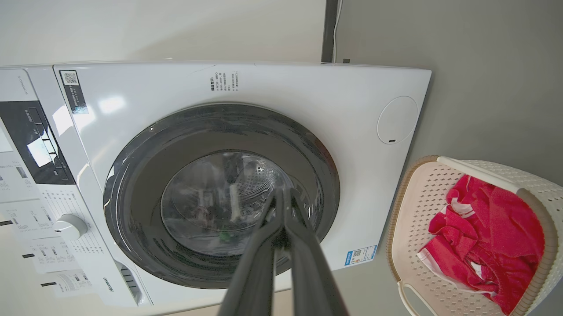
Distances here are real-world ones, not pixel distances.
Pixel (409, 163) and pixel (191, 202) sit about 22.0 inches from each other.
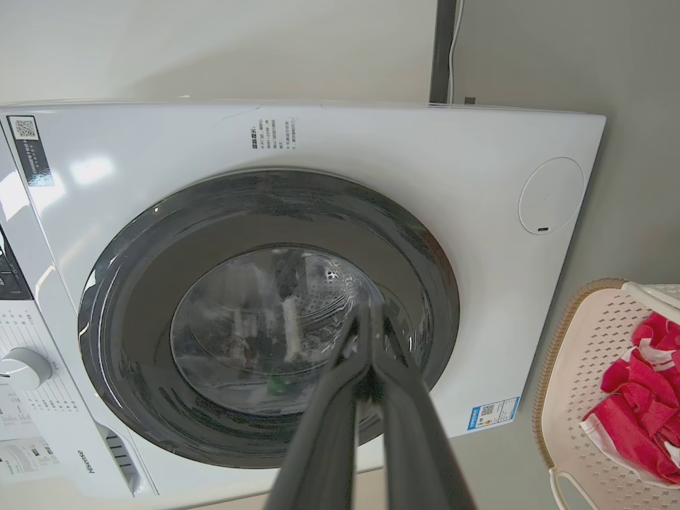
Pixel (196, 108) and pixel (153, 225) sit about 5.2 inches from each other.
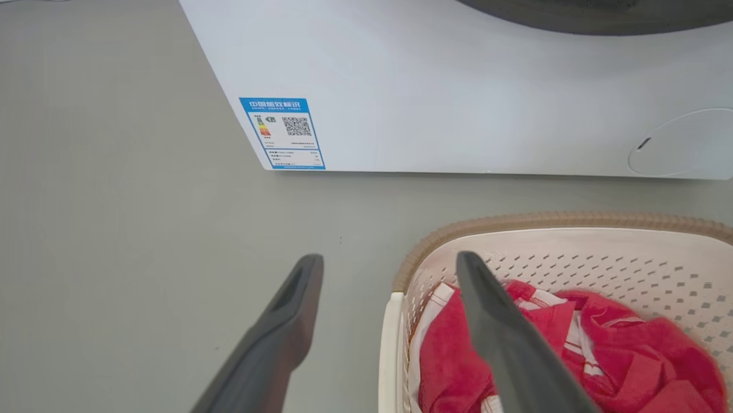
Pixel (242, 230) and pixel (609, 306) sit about 14.5 inches from each other.
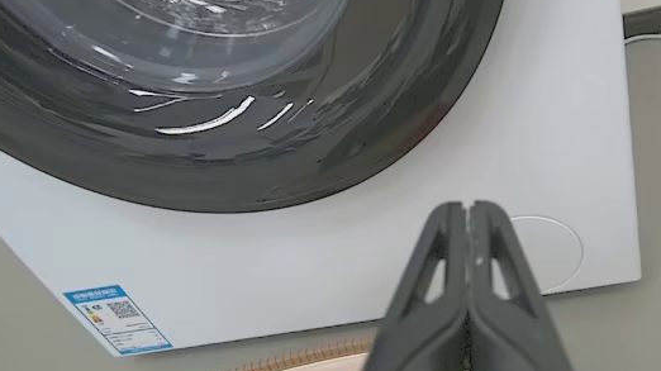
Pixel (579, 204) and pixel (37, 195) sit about 19.5 inches from each other.
